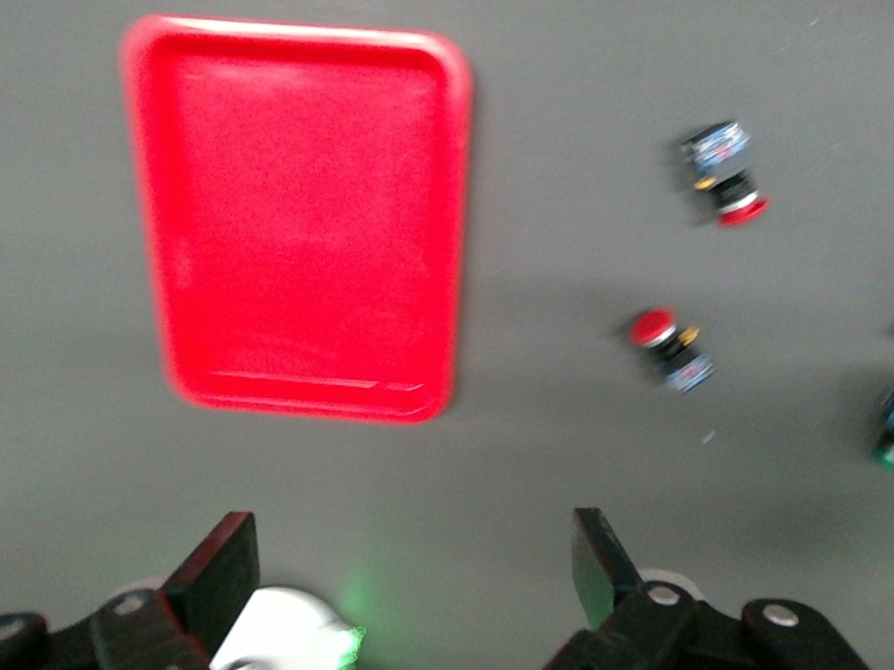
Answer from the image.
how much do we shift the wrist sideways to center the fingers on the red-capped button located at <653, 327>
Right: 7.4 inches.
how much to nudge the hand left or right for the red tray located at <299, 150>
Left: 4.7 inches.
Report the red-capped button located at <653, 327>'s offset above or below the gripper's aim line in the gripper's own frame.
Up: 1.8 inches.
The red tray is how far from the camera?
18.1 inches.
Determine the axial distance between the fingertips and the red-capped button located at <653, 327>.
12.6 inches.
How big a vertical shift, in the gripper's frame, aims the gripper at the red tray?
Up: 7.8 inches.
